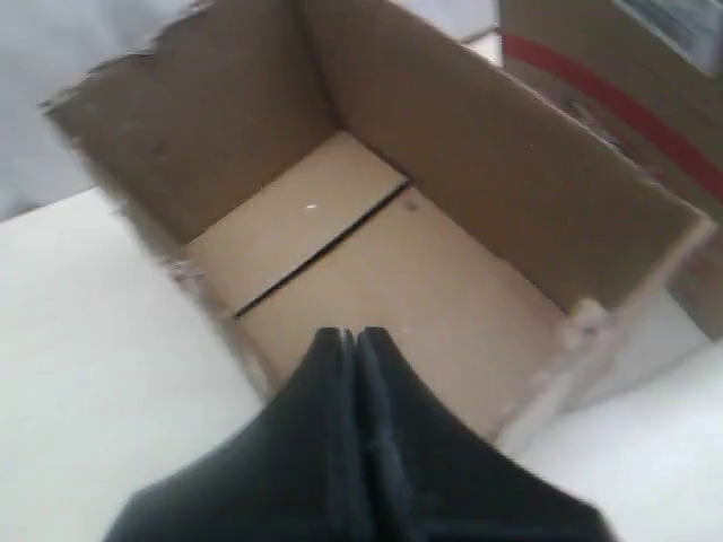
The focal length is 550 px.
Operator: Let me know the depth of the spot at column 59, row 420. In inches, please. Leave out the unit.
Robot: 19.4
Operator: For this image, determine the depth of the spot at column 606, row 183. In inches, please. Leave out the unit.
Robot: 11.5
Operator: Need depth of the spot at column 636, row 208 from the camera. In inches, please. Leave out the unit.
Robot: 11.2
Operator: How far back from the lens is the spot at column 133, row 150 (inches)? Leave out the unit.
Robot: 15.9
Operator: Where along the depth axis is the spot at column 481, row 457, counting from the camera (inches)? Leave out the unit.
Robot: 2.6
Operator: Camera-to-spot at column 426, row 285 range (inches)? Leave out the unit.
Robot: 17.9
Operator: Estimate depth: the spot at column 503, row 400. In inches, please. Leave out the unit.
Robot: 15.6
